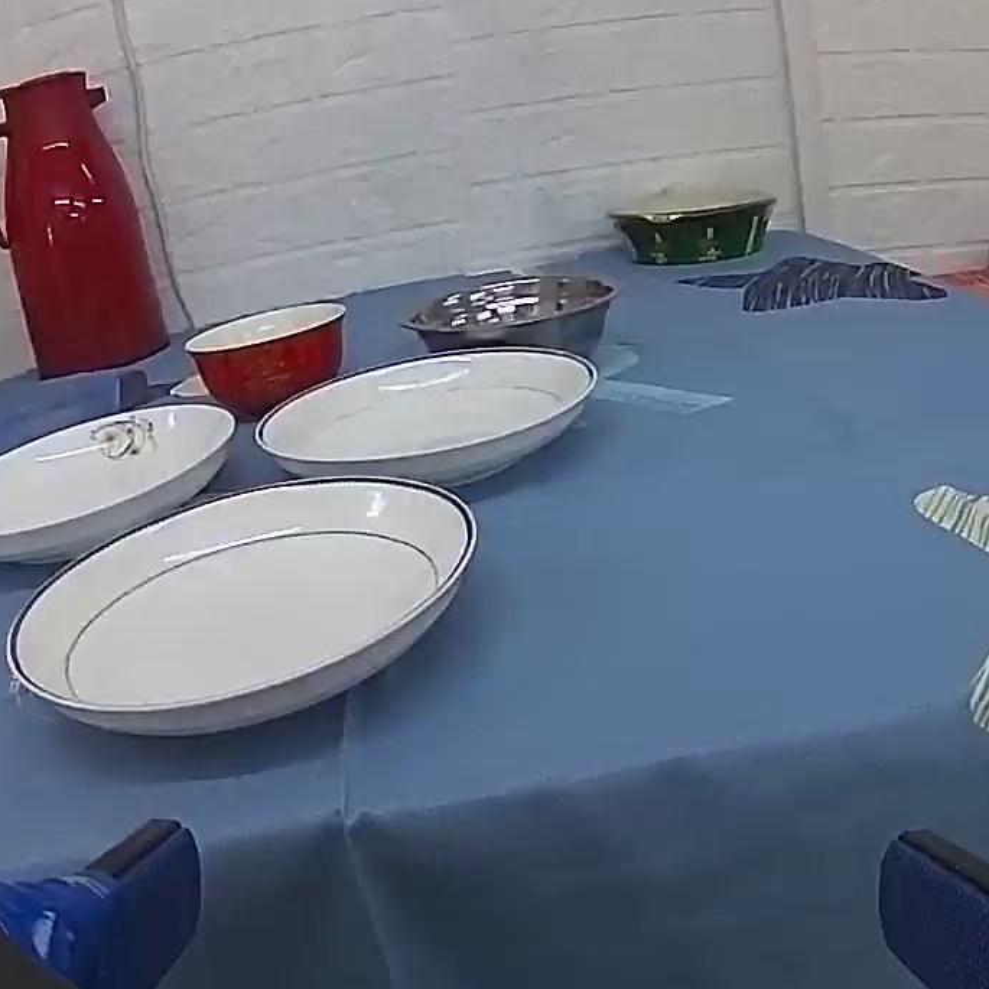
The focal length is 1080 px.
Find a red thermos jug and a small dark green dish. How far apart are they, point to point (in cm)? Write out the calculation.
Red thermos jug: at (74, 230), depth ≈ 90.6 cm
Small dark green dish: at (667, 237), depth ≈ 95.0 cm
Offset across the image ≈ 55.3 cm
Depth offset = 95.0 - 90.6 = 4.4 cm
Straight-line distance = √(offset across the image² + depth offset²) = √(55.3² + 4.4²) = 55.5 cm
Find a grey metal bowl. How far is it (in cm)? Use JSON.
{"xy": [579, 315], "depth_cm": 63.5}
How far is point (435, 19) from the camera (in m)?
0.978
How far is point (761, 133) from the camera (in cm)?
106.7
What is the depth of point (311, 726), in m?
0.334
